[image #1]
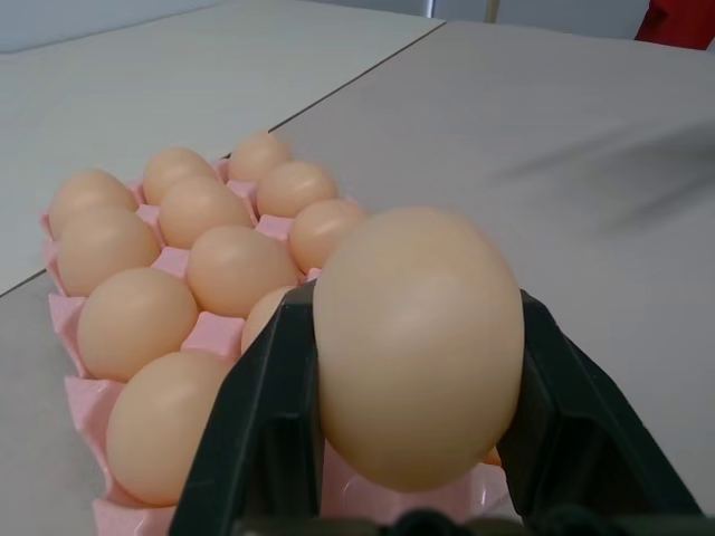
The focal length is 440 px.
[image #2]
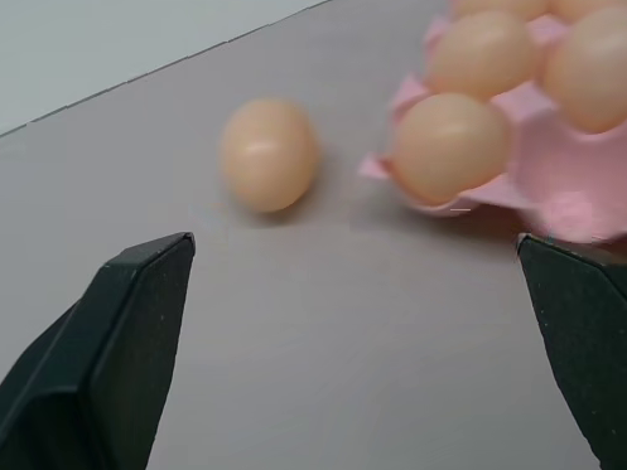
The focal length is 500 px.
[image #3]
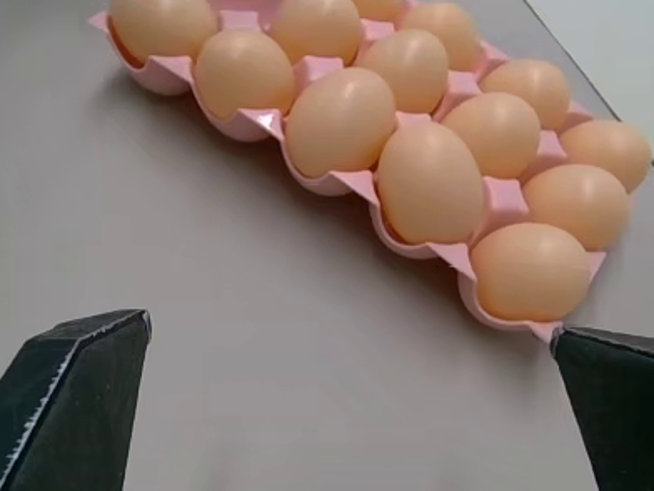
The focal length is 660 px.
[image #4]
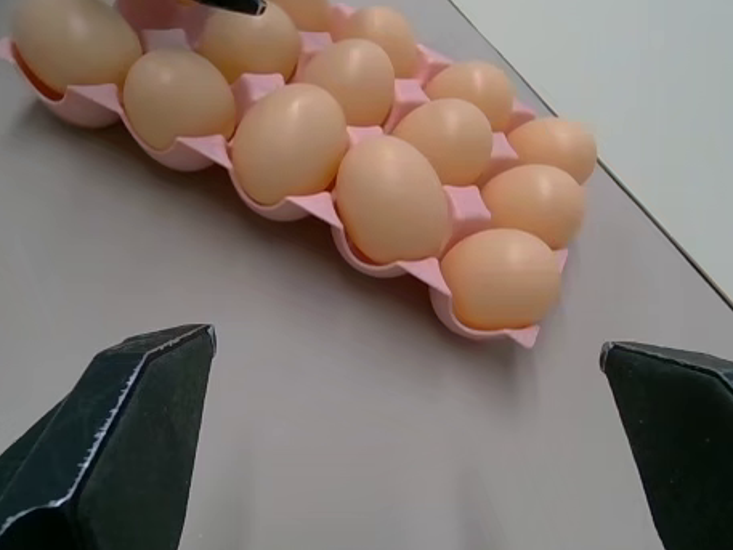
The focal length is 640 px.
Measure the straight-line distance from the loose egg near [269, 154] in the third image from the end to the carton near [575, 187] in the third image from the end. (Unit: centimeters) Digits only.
10.3

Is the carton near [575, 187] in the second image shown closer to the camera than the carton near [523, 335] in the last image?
yes

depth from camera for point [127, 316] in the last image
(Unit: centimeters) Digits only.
20.8

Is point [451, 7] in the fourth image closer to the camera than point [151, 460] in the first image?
no

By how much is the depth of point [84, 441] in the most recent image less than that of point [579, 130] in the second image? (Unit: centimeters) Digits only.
10.9

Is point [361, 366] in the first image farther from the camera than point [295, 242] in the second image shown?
no

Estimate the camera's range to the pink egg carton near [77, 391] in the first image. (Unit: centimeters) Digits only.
13.3

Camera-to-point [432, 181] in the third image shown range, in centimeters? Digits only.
24.0

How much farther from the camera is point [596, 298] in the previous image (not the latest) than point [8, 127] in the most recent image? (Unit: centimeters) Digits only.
4.3

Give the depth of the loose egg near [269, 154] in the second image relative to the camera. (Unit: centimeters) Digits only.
17.2

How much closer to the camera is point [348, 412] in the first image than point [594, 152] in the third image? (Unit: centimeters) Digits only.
22.6

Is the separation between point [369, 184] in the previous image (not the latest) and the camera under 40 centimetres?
yes

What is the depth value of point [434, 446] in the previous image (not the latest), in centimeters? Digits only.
21.6

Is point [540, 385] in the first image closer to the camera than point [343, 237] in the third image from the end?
yes

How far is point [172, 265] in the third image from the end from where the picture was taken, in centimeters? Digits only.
8.8

